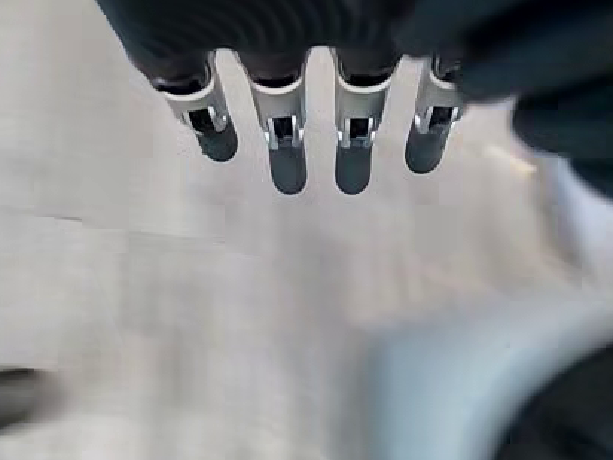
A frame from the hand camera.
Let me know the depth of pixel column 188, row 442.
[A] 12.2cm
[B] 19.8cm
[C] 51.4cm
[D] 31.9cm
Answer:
[C] 51.4cm
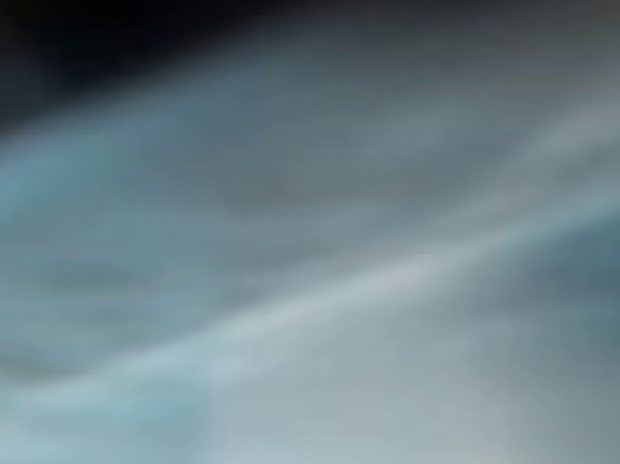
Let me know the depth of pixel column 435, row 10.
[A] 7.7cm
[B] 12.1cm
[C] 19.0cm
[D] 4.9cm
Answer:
[B] 12.1cm
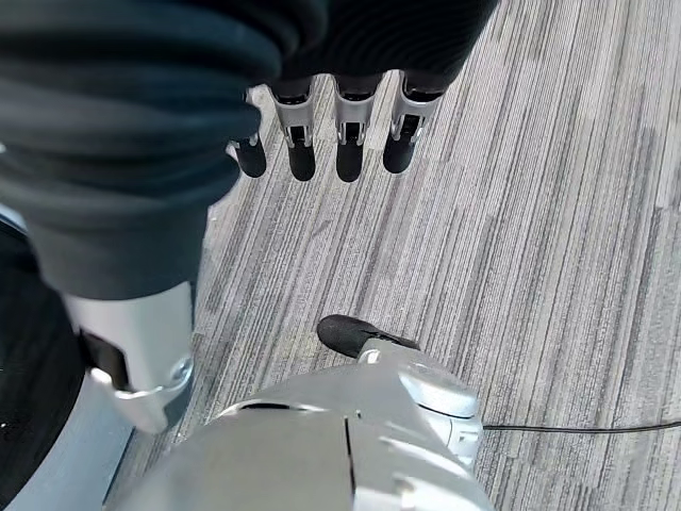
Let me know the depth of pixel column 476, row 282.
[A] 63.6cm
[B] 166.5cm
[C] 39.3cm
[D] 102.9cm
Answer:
[A] 63.6cm
